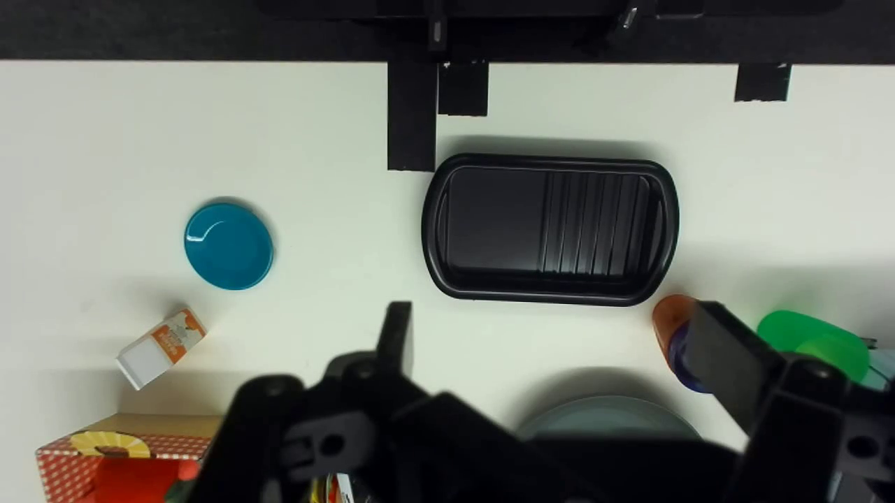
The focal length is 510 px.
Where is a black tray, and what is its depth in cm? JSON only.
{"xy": [496, 223], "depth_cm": 54.5}
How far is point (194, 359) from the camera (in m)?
0.62
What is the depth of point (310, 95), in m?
0.52
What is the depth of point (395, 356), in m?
0.12
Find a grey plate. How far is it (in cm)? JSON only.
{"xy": [608, 416], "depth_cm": 60.3}
